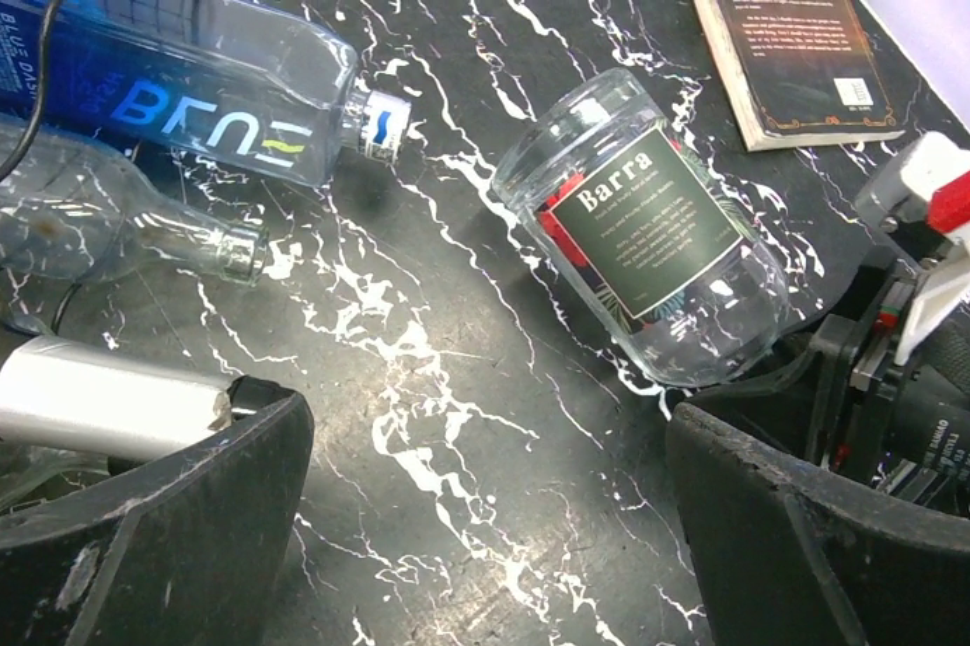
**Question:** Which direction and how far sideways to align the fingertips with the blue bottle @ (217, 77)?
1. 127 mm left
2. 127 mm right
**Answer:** 1

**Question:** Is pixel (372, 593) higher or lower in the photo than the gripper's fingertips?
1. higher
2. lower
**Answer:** 2

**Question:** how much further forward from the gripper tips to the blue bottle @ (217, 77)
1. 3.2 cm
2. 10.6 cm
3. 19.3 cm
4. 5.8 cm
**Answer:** 3

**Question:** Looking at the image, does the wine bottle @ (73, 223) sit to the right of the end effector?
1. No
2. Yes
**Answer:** 1

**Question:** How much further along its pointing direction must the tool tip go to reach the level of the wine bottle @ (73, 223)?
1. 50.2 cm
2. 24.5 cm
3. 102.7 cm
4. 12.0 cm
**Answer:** 4

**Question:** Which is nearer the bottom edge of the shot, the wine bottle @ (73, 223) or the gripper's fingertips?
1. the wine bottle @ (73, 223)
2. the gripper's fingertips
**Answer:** 2

